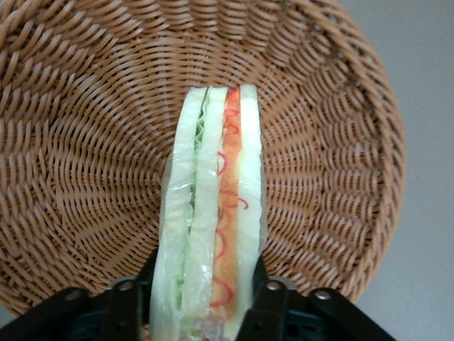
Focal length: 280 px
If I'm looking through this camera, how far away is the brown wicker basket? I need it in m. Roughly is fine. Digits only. 0.20
